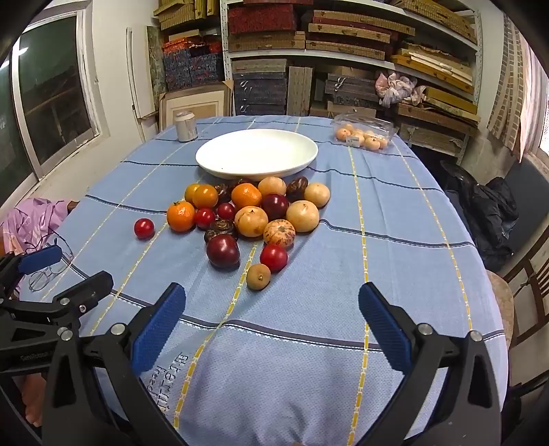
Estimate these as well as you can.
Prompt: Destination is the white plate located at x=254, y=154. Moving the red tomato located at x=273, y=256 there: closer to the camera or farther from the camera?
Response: farther

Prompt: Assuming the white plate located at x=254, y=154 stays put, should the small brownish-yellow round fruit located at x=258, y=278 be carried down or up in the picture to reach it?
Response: up

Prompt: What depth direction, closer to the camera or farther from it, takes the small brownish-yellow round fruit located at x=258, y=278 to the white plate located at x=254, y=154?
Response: farther

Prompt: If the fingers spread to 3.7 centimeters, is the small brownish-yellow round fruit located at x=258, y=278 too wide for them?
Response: no

